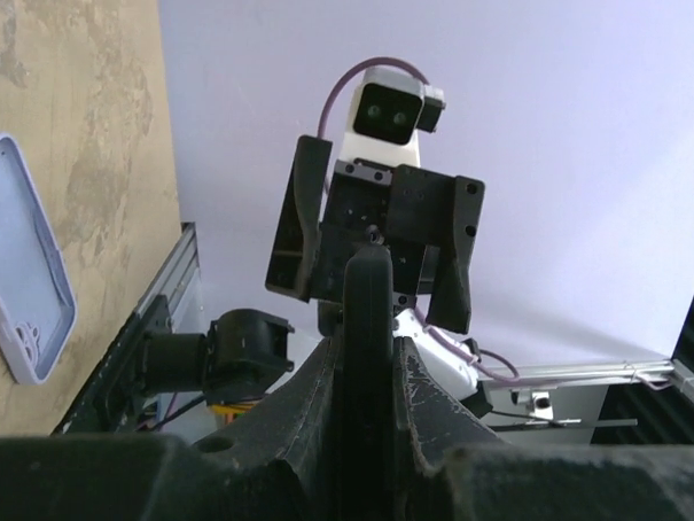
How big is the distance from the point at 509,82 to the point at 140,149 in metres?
0.51

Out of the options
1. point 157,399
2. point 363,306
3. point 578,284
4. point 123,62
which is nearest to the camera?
point 363,306

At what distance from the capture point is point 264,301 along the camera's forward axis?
2.796 ft

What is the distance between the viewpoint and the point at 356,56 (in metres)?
0.69

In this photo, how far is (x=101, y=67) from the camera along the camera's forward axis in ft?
1.52

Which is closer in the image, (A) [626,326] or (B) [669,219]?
(B) [669,219]

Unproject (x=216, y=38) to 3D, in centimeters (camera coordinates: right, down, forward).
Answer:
(-17.2, -29.5, 67.3)

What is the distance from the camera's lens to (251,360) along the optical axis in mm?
501

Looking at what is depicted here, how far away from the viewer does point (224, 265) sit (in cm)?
81.9

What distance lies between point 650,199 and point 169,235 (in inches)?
30.31

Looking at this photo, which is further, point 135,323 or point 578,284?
point 578,284

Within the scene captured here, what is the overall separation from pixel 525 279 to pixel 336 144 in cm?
41.2

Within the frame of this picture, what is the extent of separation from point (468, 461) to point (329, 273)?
294 millimetres

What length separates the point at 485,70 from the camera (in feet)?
2.30

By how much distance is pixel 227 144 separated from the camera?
73.4 centimetres

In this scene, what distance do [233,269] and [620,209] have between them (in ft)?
2.16

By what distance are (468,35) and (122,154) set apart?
0.48m

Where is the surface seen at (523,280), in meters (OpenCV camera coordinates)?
(0.317, 0.036, 0.856)

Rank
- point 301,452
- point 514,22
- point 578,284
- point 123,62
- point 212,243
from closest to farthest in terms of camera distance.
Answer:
point 301,452, point 123,62, point 514,22, point 212,243, point 578,284

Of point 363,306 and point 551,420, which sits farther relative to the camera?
point 551,420

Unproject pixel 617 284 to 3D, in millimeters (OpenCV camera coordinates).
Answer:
(504, 44, 870)

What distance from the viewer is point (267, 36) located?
2.212 ft

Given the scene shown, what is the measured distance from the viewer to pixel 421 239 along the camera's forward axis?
32.9 cm
